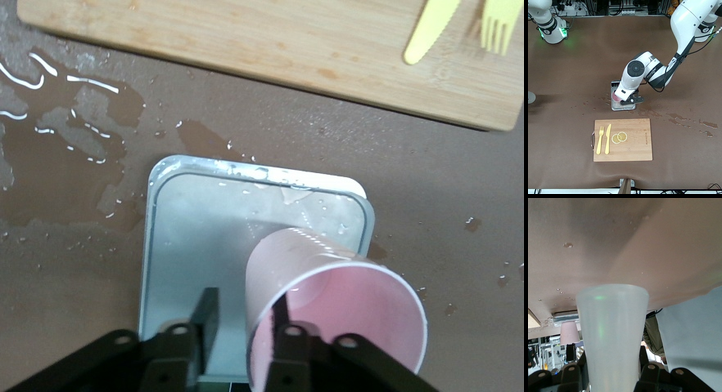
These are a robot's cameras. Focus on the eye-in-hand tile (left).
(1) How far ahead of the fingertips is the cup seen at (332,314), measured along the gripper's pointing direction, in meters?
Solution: Around 0.03 m to go.
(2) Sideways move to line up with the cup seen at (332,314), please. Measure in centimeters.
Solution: About 5 cm right.
